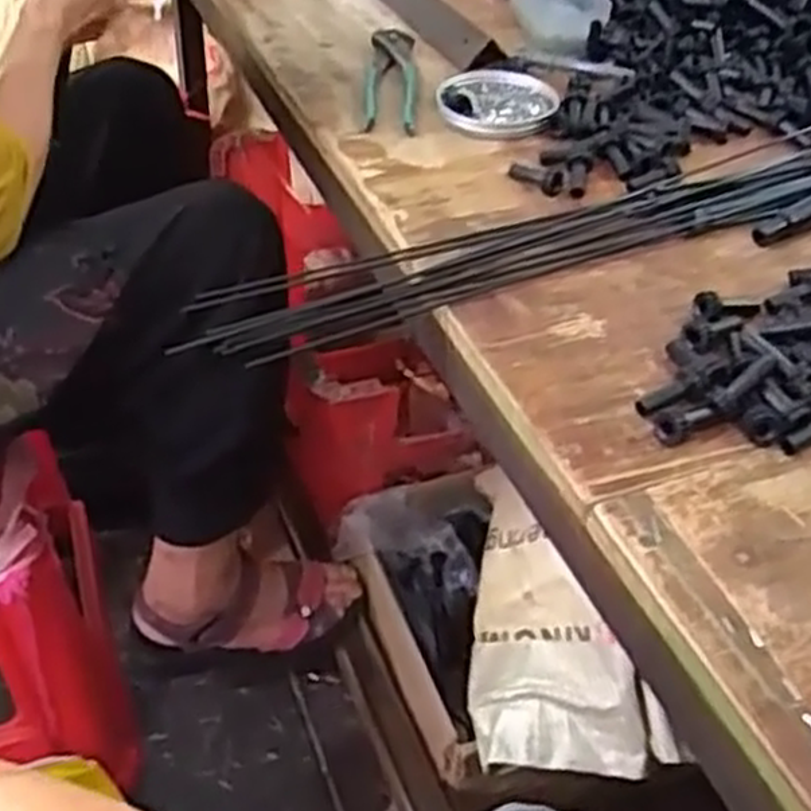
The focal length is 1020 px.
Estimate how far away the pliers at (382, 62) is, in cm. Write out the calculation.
Edge pixels: (377, 30), (369, 132)
Real size across the line of sight ~ 8.2 cm
Apparent size = sqrt((377 - 369)**2 + (132 - 30)**2) = 102 px
Distance from the camera = focal length * real size / apparent size = 1020 * 8.2 / 102 = 82.0 cm
